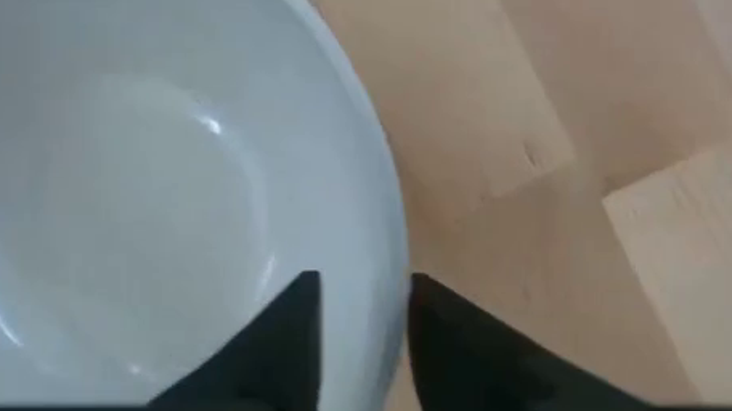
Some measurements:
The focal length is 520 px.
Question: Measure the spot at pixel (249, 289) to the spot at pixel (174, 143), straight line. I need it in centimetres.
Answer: 4.7 centimetres

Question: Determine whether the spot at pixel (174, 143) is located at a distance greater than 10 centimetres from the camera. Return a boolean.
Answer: true

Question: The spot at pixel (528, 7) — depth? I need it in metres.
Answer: 0.156 metres

